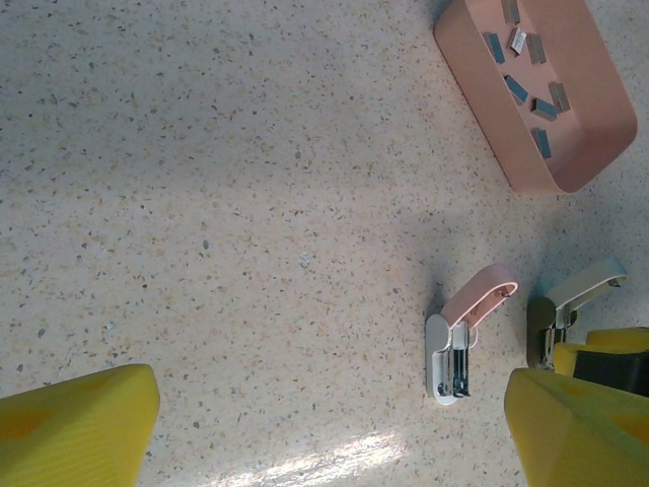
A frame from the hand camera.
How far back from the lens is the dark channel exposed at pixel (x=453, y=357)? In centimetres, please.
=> 27.7 cm.
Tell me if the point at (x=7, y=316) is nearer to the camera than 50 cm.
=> Yes.
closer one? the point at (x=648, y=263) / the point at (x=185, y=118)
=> The point at (x=185, y=118).
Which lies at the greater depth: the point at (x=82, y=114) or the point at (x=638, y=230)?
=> The point at (x=638, y=230).
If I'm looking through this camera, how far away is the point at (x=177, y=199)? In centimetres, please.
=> 23.5 cm.
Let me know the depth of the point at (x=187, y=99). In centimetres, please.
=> 24.2 cm.
